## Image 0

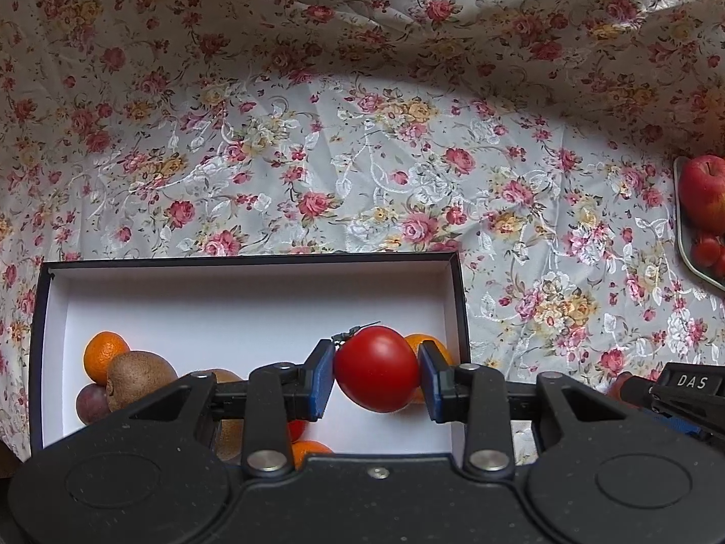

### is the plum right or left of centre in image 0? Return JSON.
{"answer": "left"}

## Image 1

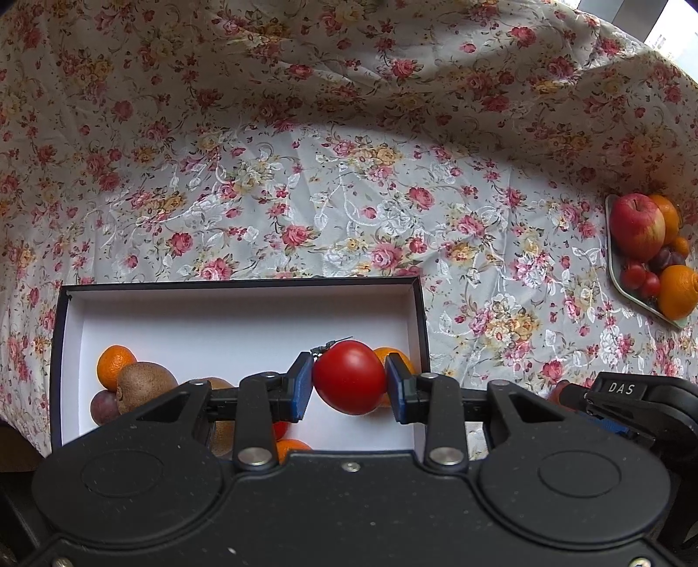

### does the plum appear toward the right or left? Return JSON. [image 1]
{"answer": "left"}

